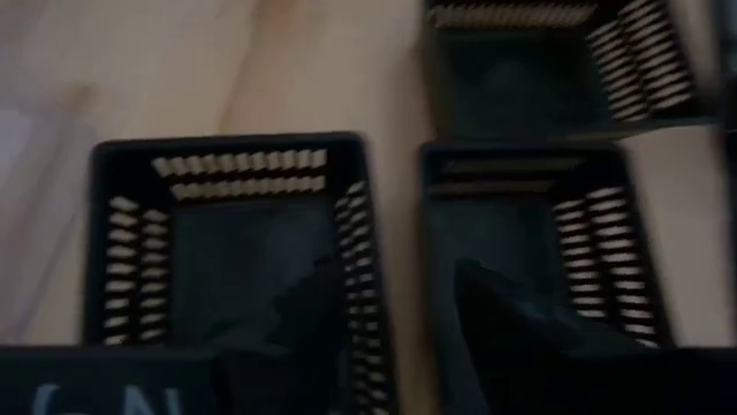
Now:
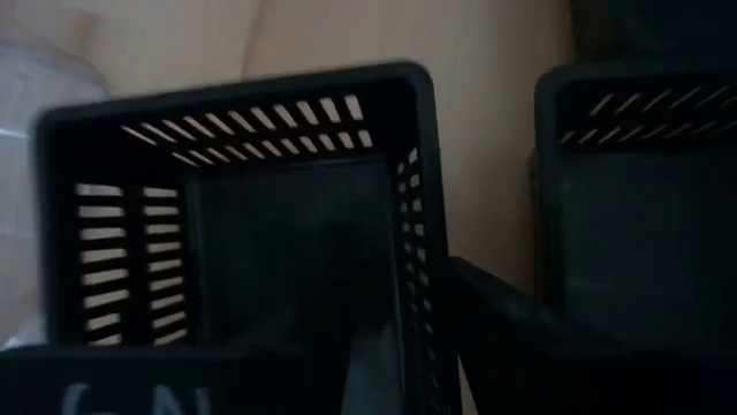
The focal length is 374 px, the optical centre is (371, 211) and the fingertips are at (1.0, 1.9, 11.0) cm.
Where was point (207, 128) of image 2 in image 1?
[208, 166]
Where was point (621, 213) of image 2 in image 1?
[472, 242]
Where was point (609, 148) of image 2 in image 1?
[459, 197]
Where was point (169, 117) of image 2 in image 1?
[185, 154]
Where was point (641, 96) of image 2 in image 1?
[479, 162]
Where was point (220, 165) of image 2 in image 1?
[200, 199]
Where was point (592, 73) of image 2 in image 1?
[446, 146]
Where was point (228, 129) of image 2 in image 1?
[222, 168]
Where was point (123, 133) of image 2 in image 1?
[150, 164]
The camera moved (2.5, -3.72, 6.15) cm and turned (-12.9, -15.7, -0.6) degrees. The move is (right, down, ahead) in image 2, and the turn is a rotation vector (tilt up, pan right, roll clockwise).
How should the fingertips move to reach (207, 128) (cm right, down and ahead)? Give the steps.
Match in image 1: (208, 166)
Lens distortion: small
With the camera's turn undone = (208, 166) rotated by (12.9, 15.7, 0.6) degrees = (315, 82)
Shift in x = 315 - 207 = 108 px
Pixels from centre = 315 - 371 = -56 px
Depth = (focal length * move right - pixels from centre * move ahead) / shift = (374 * 2.5 - (-56) * 6.15) / 108 = (935 - (-344.4)) / 108 = 1279.4 / 108 = 11.8 cm
Right of the camera = (x - centre x) * depth / focal length = (207 - 371) * 11.8 / 374 = -5.2 cm
Down from the camera = (y - centre y) * depth / focal length = (128 - 211) * 11.8 / 374 = -2.6 cm
From the fingertips = (right, down, depth) - fingertips = (-5.2, -2.6, 11.8) - (1.0, 1.9, 11.0) = (-6.2, -4.5, 0.8) cm
Is that point where the fingertips would close? no
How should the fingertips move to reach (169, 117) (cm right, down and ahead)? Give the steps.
Match in image 1: (185, 154)
Lens distortion: small
With the camera's turn undone = (185, 154) rotated by (12.9, 15.7, 0.6) degrees = (294, 71)
Shift in x = 294 - 169 = 125 px
Pixels from centre = 294 - 371 = -77 px
Depth = (focal length * move right - pixels from centre * move ahead) / shift = (374 * 2.5 - (-77) * 6.15) / 125 = (935 - (-473.55)) / 125 = 1408.55 / 125 = 11.3 cm
Right of the camera = (x - centre x) * depth / focal length = (169 - 371) * 11.3 / 374 = -6.1 cm
Down from the camera = (y - centre y) * depth / focal length = (117 - 211) * 11.3 / 374 = -2.8 cm
From the fingertips = (right, down, depth) - fingertips = (-6.1, -2.8, 11.3) - (1.0, 1.9, 11.0) = (-7.1, -4.7, 0.3) cm
Is that point where the fingertips would close? no
